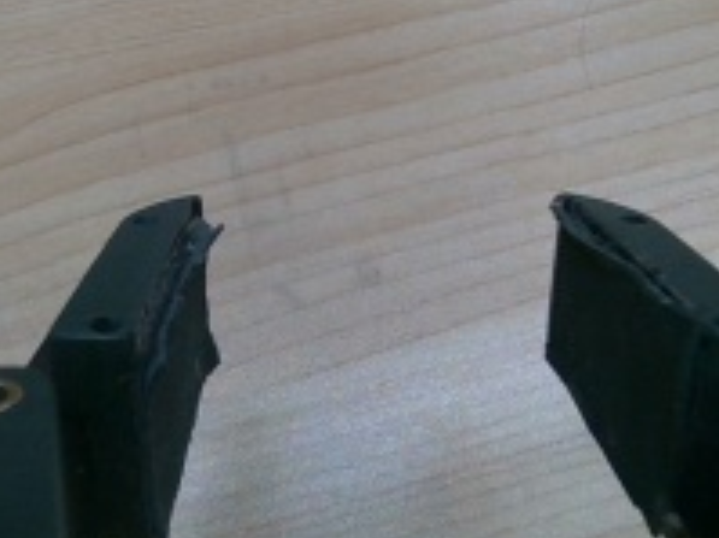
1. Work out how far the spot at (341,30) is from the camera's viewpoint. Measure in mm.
About 184mm from the camera.
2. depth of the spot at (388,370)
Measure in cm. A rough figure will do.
It's roughly 15cm from the lens.
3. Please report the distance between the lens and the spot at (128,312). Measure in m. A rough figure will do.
0.08m.
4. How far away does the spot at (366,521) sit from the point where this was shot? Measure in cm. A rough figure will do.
14cm or so.
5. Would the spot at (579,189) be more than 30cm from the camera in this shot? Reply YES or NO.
NO.
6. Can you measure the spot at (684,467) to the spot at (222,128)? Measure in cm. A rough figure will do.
They're about 12cm apart.
